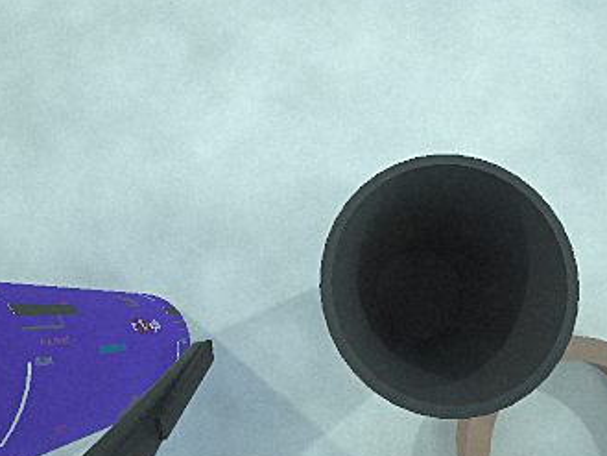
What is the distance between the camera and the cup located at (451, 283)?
~8.4 inches
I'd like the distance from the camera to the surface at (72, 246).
~10.1 inches
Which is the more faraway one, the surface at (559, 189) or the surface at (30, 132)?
the surface at (30, 132)
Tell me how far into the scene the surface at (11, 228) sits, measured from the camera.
~10.3 inches
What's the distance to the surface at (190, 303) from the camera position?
~9.4 inches
